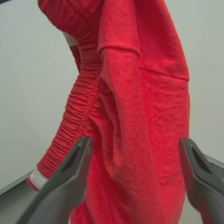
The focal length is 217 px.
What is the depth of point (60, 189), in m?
0.080
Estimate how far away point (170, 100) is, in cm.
13.5
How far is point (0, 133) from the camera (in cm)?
51.8
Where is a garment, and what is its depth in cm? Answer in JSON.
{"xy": [131, 99], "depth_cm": 11.6}
